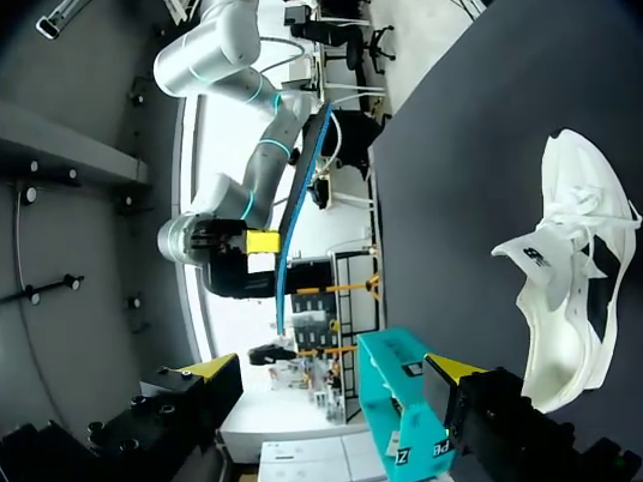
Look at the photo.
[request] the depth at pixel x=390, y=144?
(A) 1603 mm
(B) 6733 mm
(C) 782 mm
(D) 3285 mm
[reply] (C)
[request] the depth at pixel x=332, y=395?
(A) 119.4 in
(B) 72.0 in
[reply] (A)
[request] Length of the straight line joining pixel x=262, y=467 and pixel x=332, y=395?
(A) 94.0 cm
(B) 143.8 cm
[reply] (B)
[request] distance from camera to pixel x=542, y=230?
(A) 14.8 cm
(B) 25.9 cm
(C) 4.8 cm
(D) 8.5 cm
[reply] (A)
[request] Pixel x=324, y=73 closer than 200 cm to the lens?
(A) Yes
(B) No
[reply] (B)
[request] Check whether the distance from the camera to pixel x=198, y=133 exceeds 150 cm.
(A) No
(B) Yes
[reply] (B)
